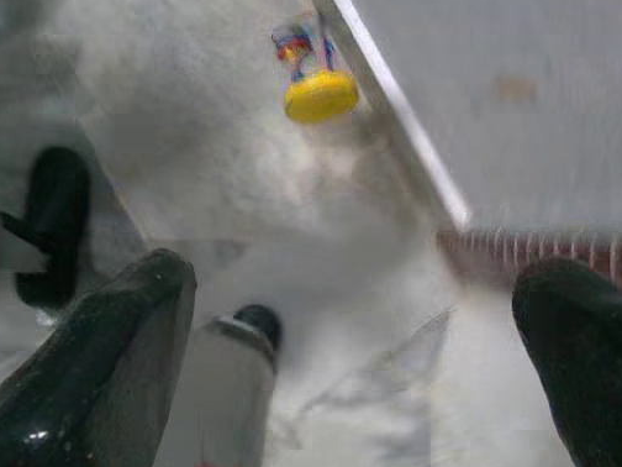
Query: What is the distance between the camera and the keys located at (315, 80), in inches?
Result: The depth is 21.1 in.
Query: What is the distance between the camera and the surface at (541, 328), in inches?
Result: The depth is 3.5 in.
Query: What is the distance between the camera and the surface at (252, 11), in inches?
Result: The depth is 24.2 in.
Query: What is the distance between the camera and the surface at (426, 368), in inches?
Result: The depth is 24.7 in.
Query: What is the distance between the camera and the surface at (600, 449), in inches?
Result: The depth is 2.8 in.
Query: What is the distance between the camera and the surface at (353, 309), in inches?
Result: The depth is 24.6 in.
